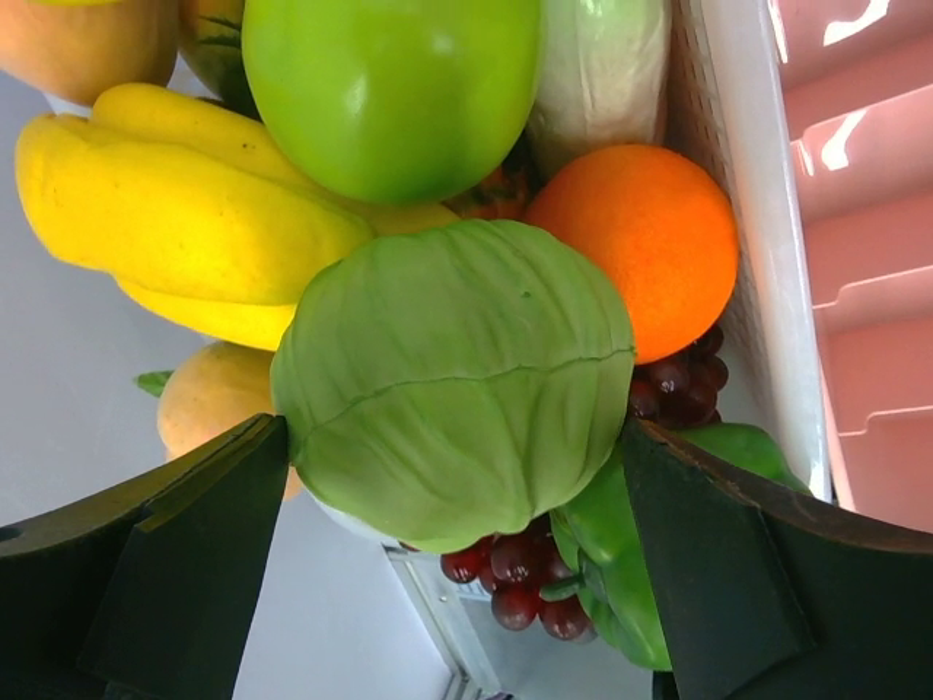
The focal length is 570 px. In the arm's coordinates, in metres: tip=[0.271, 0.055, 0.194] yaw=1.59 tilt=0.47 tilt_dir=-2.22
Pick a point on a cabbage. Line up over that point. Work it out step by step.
Cabbage: at (452, 365)
Where the gripper would land: (454, 423)
Gap right in the image: about 0.005 m
Gap up in the image: about 0.027 m
Image right, in the arm's axes = (cos(yaw), sin(yaw)) = (cos(1.59), sin(1.59)) = (-0.019, 1.000)
Image up, in the arm's axes = (-sin(yaw), cos(yaw)) = (-1.000, -0.019)
Move = gap right * image right + gap up * image up = 0.005 * (-0.019, 1.000) + 0.027 * (-1.000, -0.019) = (-0.027, 0.004) m
New position = tip + move = (0.271, 0.055) + (-0.027, 0.004) = (0.244, 0.059) m
Distance to move = sqrt((-0.027)^2 + 0.004^2) = 0.027 m
Lined up already (within 0.02 m)? 0.027 >= 0.02, so no
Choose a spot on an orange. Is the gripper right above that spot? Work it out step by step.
Orange: at (633, 204)
Where the gripper would land: (454, 423)
Gap right in the image: about 0.030 m
Gap up in the image: about 0.039 m
Image right, in the arm's axes = (cos(yaw), sin(yaw)) = (cos(1.59), sin(1.59)) = (-0.019, 1.000)
Image up, in the arm's axes = (-sin(yaw), cos(yaw)) = (-1.000, -0.019)
Move = gap right * image right + gap up * image up = 0.030 * (-0.019, 1.000) + 0.039 * (-1.000, -0.019) = (-0.040, 0.029) m
New position = tip + move = (0.271, 0.055) + (-0.040, 0.029) = (0.231, 0.084) m
Distance to move = sqrt((-0.040)^2 + 0.029^2) = 0.049 m
Lined up (within 0.02 m)? 0.049 >= 0.02, so no
